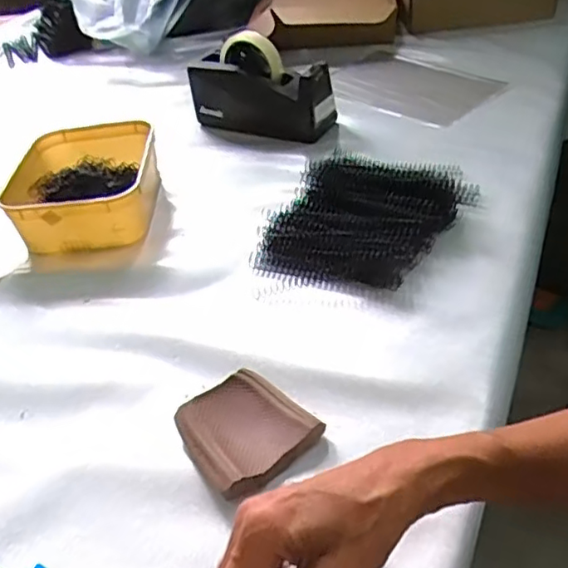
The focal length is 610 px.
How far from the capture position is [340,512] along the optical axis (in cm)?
27.3

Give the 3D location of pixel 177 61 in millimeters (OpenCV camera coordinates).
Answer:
(-212, -442, 1202)

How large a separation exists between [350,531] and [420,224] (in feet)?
1.262

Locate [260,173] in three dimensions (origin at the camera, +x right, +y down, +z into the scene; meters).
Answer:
(-0.032, -0.149, 0.812)

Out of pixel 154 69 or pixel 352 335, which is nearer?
pixel 352 335

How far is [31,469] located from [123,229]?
295mm

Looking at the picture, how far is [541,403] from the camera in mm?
1599

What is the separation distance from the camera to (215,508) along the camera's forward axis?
417mm

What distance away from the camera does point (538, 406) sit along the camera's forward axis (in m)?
1.590

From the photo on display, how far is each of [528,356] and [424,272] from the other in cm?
118.8

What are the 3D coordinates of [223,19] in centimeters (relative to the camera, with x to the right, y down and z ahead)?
(-12.4, -54.3, 124.3)

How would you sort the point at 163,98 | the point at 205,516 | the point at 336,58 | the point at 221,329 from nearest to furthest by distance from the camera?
the point at 205,516, the point at 221,329, the point at 163,98, the point at 336,58

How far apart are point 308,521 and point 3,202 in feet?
1.795

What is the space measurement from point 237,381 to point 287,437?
0.235 feet

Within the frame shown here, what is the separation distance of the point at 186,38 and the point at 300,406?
0.981 m

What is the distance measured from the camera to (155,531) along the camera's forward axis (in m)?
0.410

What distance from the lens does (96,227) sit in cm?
66.7

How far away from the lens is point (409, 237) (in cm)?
58.2

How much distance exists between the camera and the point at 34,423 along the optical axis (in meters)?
0.497

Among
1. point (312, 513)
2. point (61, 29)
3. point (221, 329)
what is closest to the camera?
point (312, 513)

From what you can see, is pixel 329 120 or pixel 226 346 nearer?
pixel 226 346

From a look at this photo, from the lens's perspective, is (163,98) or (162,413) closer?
(162,413)

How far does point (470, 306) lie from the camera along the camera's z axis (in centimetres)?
54.9
